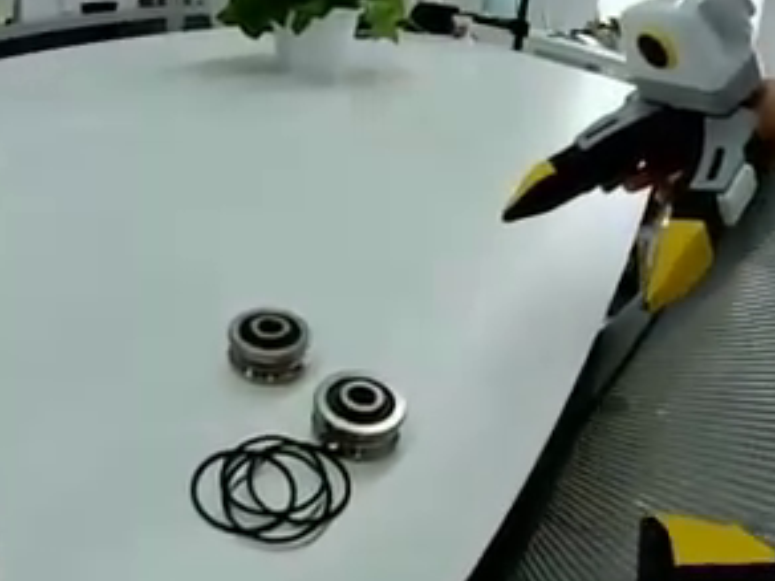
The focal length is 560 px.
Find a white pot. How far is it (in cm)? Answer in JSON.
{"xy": [317, 54], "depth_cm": 91.4}
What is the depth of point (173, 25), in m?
2.42
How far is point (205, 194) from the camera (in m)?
0.46
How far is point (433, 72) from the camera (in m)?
1.14
